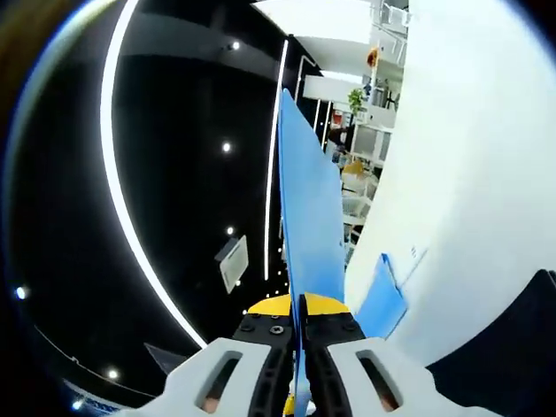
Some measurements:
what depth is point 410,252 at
Approximately 30.7 centimeters.
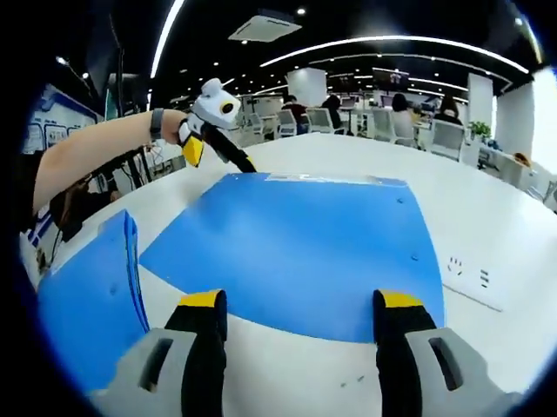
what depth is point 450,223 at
Approximately 19.2 centimeters.
